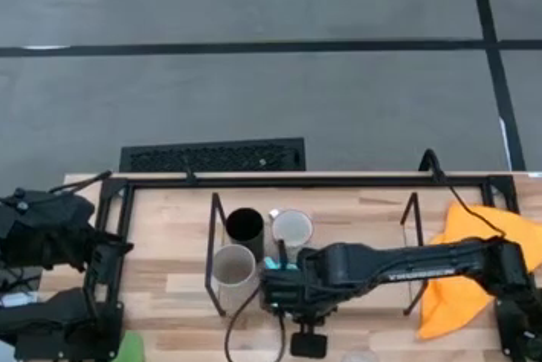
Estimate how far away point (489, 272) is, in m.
0.668
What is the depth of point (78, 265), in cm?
75.8
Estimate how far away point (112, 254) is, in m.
0.715
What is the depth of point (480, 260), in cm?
65.8
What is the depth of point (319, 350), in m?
0.806
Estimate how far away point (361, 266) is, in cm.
67.0
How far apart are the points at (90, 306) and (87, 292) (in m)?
0.030
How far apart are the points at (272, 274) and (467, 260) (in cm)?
27.1
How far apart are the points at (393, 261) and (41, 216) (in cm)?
47.3
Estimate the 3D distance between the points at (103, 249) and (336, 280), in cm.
34.9
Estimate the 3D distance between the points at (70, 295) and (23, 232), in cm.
30.2
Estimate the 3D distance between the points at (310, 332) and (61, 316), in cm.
46.1
